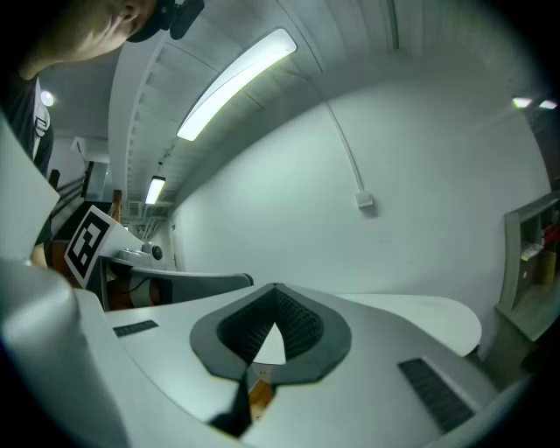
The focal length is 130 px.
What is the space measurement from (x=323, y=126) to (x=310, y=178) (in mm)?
427

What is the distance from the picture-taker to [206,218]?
181.7 centimetres

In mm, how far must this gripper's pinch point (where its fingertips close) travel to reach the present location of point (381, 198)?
856

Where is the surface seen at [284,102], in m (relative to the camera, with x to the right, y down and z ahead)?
(0.047, -1.177, 1.048)

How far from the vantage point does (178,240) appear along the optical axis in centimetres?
276.6

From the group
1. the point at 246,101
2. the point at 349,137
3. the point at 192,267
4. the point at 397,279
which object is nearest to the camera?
the point at 397,279

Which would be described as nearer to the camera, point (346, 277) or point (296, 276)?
point (346, 277)

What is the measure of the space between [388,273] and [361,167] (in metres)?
0.676

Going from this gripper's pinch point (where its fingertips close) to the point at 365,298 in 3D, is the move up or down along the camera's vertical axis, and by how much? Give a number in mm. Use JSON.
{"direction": "down", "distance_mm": 400}

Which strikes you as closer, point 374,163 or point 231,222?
point 374,163

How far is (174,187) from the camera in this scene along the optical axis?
2669mm

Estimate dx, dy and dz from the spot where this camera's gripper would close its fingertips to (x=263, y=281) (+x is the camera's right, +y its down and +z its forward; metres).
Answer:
(-0.146, 0.507, 1.074)

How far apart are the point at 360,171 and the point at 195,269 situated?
9.111 feet

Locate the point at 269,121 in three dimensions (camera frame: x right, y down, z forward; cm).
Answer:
(-11.2, -102.4, 115.5)

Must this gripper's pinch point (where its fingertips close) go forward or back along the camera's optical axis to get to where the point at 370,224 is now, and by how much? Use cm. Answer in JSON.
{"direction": "forward", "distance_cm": 60.5}

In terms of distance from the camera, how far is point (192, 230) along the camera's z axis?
7.007 ft

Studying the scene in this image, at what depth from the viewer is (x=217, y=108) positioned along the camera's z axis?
0.859 meters

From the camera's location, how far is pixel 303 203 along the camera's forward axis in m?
0.963

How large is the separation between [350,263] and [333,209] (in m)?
0.370

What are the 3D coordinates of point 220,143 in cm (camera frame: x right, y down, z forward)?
(-87.5, -113.8, 167.6)

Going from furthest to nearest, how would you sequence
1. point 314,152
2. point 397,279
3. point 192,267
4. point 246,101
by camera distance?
1. point 192,267
2. point 246,101
3. point 314,152
4. point 397,279

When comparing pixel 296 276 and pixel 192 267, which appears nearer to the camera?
pixel 296 276

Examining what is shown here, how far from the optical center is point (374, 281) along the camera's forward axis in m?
0.685

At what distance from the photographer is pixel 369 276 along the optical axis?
701mm

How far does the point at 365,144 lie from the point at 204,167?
7.282 feet

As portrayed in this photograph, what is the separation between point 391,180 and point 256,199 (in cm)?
106.2

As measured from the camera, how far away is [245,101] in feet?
3.804
